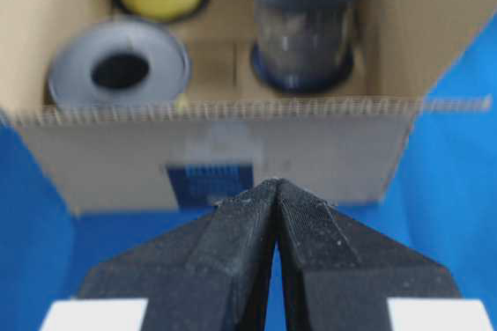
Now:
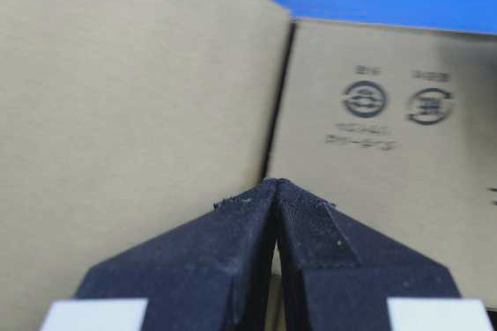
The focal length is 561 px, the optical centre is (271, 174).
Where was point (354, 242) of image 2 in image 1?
on the gripper
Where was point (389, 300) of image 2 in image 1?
on the gripper
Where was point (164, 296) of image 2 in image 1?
on the gripper
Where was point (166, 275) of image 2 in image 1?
on the gripper
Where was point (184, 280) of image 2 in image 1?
on the gripper
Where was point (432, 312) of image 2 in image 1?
on the gripper
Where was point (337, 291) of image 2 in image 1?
on the gripper
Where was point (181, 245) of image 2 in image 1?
on the gripper
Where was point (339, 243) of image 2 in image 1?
on the gripper
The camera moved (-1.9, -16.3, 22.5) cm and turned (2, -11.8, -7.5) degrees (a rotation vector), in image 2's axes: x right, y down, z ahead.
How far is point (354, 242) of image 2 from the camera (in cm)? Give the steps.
In image 1: it moves with the camera, so can't triangulate
Estimated depth ≈ 8.9 cm
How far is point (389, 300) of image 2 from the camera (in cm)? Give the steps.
In image 1: it moves with the camera, so can't triangulate
Estimated depth ≈ 7.0 cm
